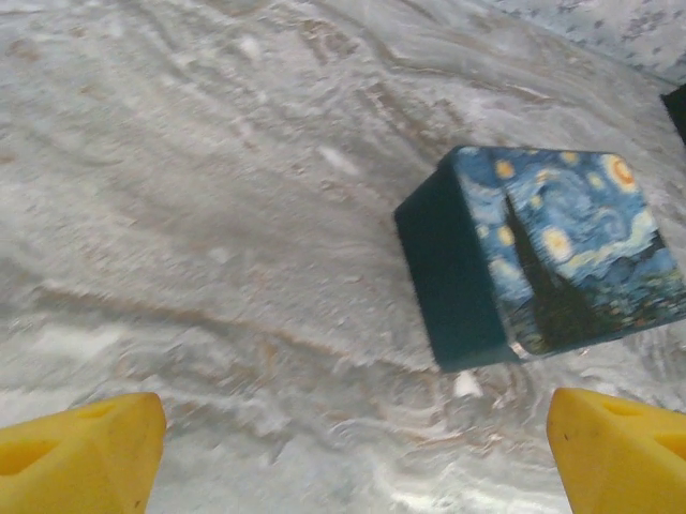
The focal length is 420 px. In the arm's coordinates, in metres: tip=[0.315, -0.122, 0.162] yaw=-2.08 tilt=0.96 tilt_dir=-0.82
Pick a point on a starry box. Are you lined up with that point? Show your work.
Starry box: at (557, 258)
Going straight down, the gripper lands at: (240, 440)
Offset right in the image ≈ 0.159 m
Offset up in the image ≈ 0.098 m
Image right, in the arm's axes = (cos(yaw), sin(yaw)) = (cos(-2.08), sin(-2.08)) = (-0.487, -0.873)
Image up, in the arm's axes = (-sin(yaw), cos(yaw)) = (0.873, -0.487)
Move = offset right × image right + offset up × image up = 0.159 × (-0.487, -0.873) + 0.098 × (0.873, -0.487) = (0.008, -0.187) m
New position = tip + move = (0.315, -0.122) + (0.008, -0.187) = (0.323, -0.309) m
Length of the move = √(0.008² + (-0.187)²) = 0.187 m
Lined up (within 0.02 m)? 0.187 ≥ 0.02, so no
